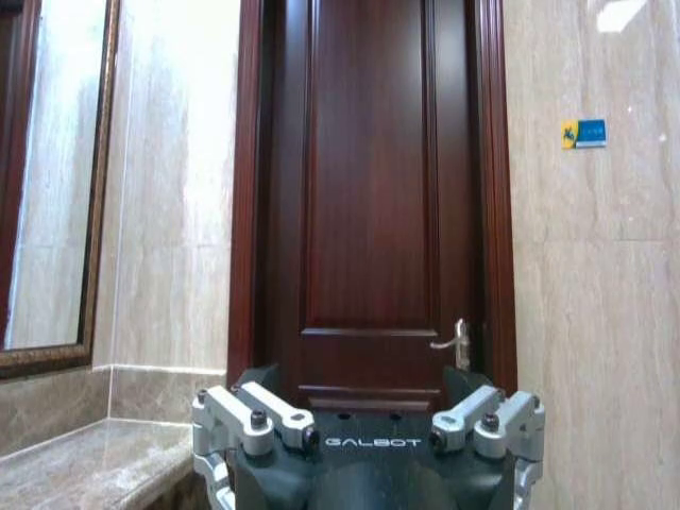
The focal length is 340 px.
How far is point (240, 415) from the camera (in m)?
0.140
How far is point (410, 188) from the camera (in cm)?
112.8
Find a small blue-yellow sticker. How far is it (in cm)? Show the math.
Location: (579, 133)
Edges: (562, 134), (605, 133)
Size in the image = √((605 − 562)² + (134 − 133)²) = 43 px
Actual size ≈ 12.2 cm
Distance = focal length × actual size ÷ size in the image = 340 × 12.2 ÷ 43 = 96.5 cm
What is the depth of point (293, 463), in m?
0.123
